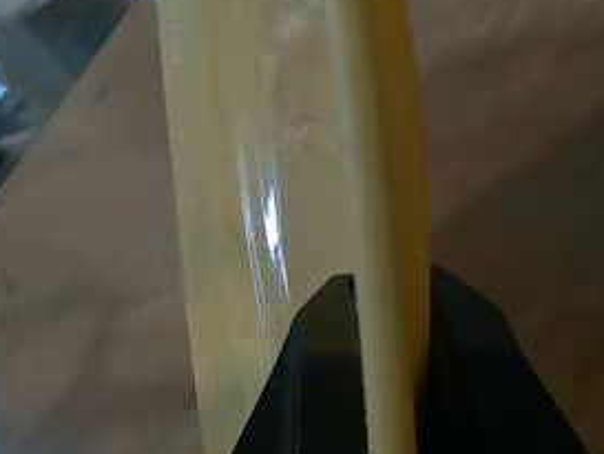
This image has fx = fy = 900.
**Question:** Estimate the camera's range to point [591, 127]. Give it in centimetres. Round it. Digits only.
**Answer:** 21

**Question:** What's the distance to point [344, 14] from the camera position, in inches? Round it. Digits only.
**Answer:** 3

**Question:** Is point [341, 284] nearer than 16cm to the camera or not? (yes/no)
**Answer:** Yes

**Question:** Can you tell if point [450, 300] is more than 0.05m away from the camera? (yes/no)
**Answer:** Yes

